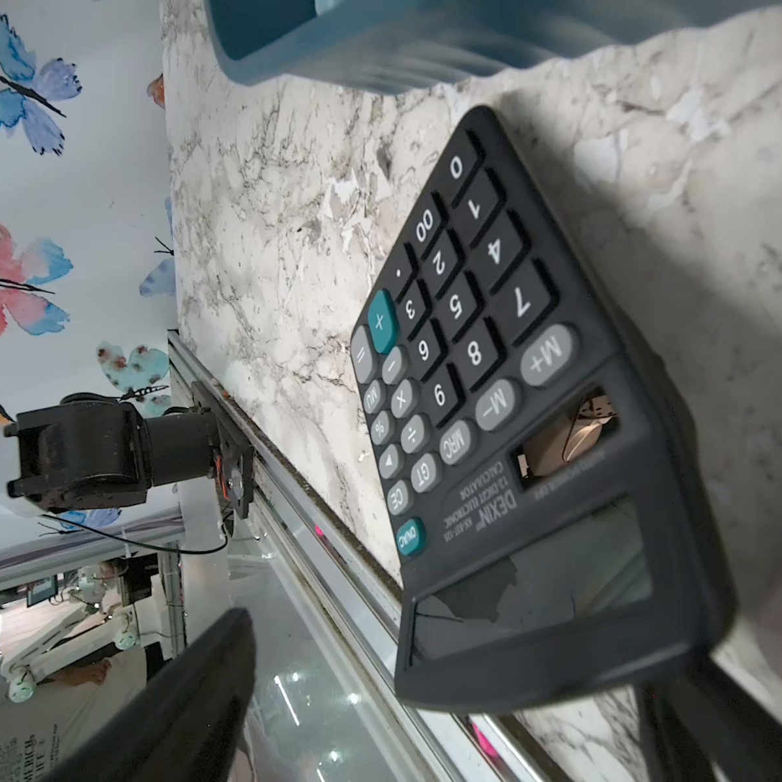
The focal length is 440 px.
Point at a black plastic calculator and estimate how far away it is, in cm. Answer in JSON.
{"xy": [570, 588], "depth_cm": 9.5}
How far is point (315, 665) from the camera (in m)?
0.309
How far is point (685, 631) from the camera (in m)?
0.072
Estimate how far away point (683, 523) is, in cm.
7.8
